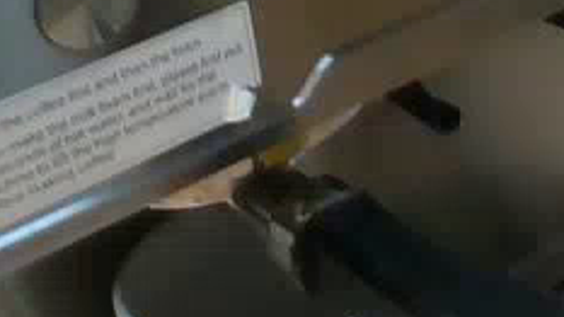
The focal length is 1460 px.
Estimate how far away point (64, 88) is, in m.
0.272
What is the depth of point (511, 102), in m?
0.518
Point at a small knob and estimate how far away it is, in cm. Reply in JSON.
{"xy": [85, 6], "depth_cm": 27.0}
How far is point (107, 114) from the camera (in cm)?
28.1
